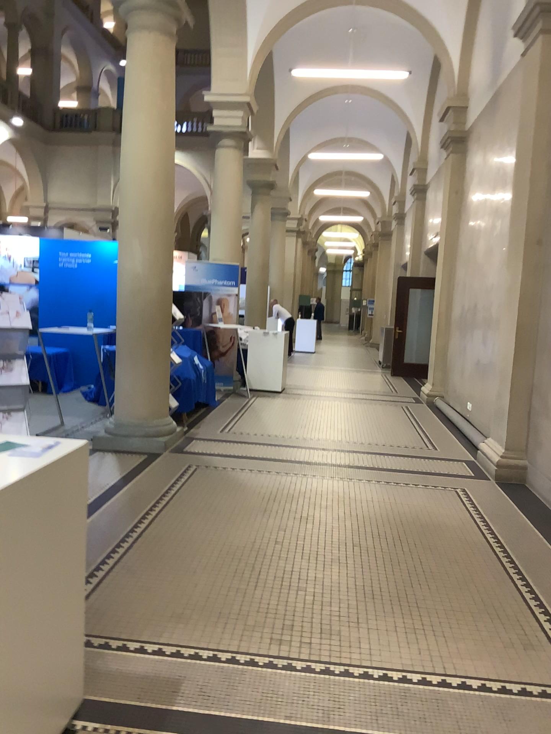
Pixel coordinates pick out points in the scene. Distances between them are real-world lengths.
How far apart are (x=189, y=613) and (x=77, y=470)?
4.09 feet

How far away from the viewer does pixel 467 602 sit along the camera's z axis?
3170 mm

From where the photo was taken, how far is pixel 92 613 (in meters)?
2.82

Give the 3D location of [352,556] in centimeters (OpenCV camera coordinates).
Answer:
(47, 118, 367)

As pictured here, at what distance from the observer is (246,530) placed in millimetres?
4008

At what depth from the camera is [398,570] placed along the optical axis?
350 cm

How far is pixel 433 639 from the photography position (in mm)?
2805

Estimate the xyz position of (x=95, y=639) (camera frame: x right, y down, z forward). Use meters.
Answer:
(-0.77, 1.20, 2.62)

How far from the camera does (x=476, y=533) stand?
13.4 feet

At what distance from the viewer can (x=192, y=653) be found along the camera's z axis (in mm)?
2580

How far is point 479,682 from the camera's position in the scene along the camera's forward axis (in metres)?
2.50

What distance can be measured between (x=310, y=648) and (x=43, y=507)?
146 centimetres

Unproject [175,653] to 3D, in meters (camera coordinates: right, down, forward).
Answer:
(-0.42, 1.24, 2.57)

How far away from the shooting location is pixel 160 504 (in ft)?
14.3

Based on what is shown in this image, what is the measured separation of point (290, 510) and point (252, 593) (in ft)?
4.22
